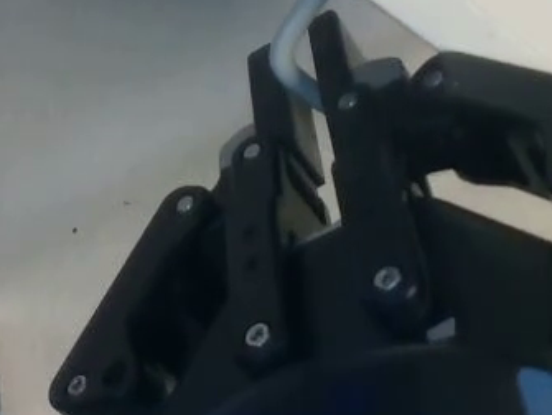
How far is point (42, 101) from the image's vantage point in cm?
53.6

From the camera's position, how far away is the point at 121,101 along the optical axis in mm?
549

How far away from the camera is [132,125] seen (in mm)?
559

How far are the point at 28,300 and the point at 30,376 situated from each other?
0.06 metres

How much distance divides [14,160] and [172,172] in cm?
9.2

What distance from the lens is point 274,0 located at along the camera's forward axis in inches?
21.59

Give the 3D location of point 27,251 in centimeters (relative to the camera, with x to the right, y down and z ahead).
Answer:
(-14.6, 2.6, 57.7)

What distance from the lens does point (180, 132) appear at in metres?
0.57

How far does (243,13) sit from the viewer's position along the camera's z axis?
54.7cm

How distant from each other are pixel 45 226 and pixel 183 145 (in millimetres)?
93

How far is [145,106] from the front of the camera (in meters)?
0.56

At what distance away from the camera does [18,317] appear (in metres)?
0.60

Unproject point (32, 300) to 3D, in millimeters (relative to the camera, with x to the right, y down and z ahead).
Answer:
(-147, 56, 594)

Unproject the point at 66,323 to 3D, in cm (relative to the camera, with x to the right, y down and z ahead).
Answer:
(-12.9, 7.2, 60.9)

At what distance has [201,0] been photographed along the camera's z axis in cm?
53.6

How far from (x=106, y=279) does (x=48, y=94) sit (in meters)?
0.13
